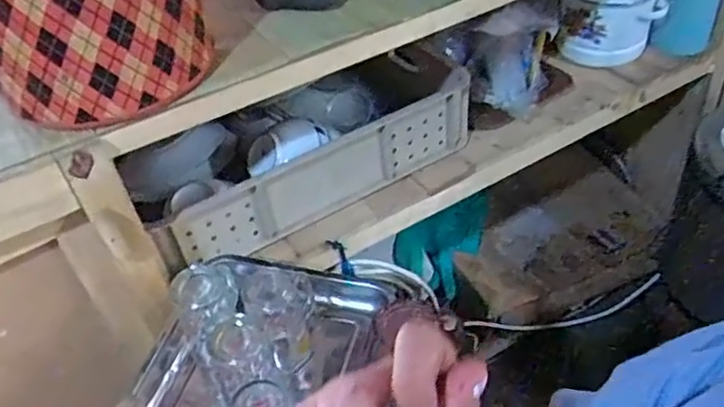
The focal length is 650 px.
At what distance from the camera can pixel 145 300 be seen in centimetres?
91.4

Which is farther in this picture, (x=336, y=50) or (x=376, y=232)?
(x=376, y=232)

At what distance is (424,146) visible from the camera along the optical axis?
1123 mm

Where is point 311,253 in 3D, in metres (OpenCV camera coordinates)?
(-0.080, 0.079, 1.030)

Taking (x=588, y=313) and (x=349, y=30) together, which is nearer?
(x=349, y=30)

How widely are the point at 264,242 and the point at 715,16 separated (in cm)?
101.1

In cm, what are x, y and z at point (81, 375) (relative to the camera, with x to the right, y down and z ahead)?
(-40.4, 24.8, 93.2)

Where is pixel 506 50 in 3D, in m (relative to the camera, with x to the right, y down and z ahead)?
(0.280, -0.297, 1.259)

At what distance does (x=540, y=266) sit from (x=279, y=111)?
2.499 ft

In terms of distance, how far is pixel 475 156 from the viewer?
116.9cm

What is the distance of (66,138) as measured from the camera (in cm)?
72.5

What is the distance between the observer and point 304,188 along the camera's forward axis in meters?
1.048

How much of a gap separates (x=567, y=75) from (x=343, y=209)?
1.889ft

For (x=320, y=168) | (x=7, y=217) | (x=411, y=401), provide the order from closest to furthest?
1. (x=411, y=401)
2. (x=7, y=217)
3. (x=320, y=168)

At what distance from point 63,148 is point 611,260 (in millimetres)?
1249

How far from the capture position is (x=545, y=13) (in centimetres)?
124.5

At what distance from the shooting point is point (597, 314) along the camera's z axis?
152.8 cm

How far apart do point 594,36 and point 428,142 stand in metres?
0.444

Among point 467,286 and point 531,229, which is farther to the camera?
point 531,229

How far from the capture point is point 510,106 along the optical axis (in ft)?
3.991

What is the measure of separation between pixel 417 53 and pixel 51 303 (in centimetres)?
76.0

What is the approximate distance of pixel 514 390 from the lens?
60.65 inches

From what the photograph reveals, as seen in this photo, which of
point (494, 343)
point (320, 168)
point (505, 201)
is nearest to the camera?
point (320, 168)
